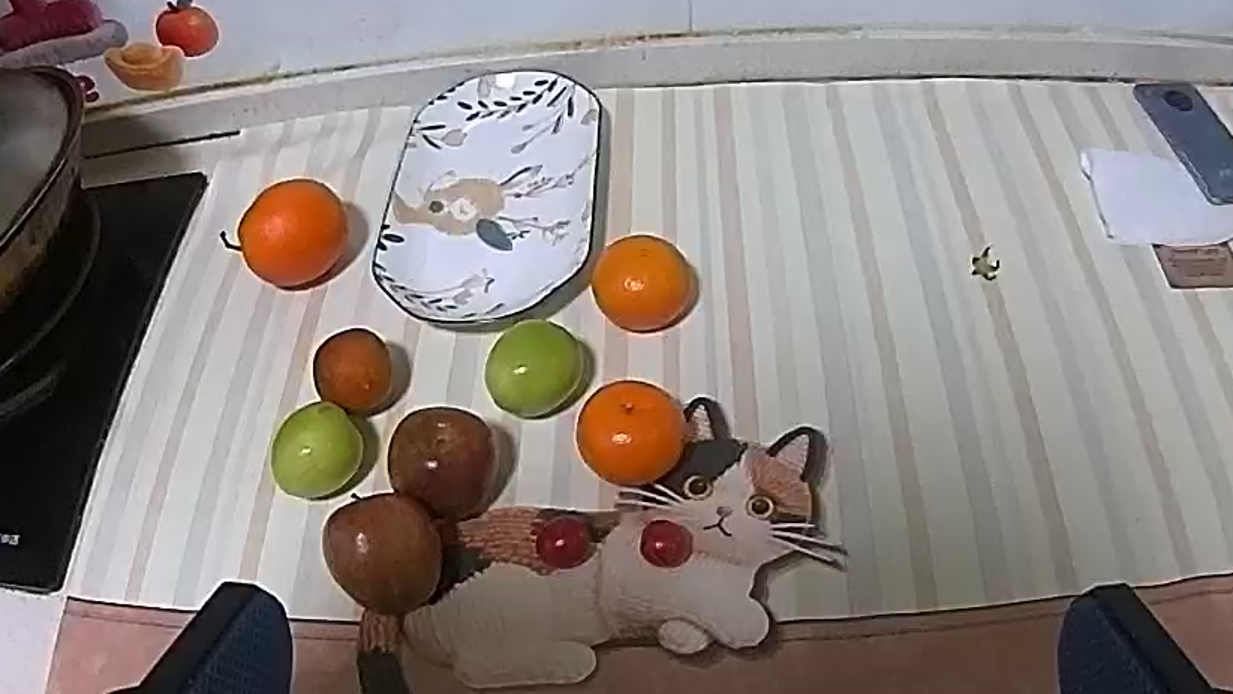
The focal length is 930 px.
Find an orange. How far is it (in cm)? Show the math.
Pixel: (643, 285)
Edge pixels: (595, 298), (689, 267)
Size in pixels = √((689 - 595)² + (298 - 267)²) = 99 px
Real size ≈ 6.6 cm
Distance = focal length · real size / size in pixels = 930 · 6.6 / 99 = 62.0 cm
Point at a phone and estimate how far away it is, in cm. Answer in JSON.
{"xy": [1208, 149], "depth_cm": 71.0}
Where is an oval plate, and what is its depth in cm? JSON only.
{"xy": [493, 197], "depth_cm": 70.0}
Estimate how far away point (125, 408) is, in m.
0.598
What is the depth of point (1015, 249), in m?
0.651
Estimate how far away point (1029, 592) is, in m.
0.488
